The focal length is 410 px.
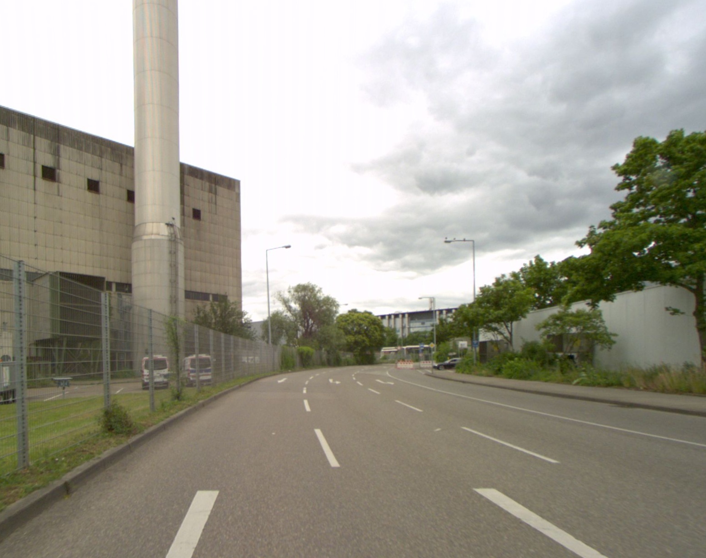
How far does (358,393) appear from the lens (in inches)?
723

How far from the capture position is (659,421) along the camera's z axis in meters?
11.8

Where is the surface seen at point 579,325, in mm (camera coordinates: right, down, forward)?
(11077, 2598, 23947)

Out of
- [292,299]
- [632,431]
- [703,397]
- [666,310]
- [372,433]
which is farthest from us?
[292,299]

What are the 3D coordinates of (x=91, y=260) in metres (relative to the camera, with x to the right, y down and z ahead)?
(-30.83, -2.75, 44.60)

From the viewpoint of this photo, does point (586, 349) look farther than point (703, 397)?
Yes

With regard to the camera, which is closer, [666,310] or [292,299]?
[666,310]

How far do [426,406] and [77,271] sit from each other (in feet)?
148

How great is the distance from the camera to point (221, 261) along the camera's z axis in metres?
61.3

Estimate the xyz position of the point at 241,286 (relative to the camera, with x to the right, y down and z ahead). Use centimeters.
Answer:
(-1790, 84, 6406)

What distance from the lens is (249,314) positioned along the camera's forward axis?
2079 inches

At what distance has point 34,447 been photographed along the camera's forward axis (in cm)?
631

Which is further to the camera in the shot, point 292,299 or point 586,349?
point 292,299

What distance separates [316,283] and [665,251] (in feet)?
186

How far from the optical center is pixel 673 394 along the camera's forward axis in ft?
54.4

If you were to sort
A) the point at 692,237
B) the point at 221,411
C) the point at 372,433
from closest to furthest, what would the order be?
the point at 372,433, the point at 221,411, the point at 692,237

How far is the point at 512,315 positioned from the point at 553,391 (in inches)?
458

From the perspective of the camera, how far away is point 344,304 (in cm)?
7796

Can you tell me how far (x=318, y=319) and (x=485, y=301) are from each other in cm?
4050

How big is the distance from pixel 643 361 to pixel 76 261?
164 feet

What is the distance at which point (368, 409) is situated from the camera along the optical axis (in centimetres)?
1268

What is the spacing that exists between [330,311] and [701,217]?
56.2 m

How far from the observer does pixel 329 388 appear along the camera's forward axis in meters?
21.5
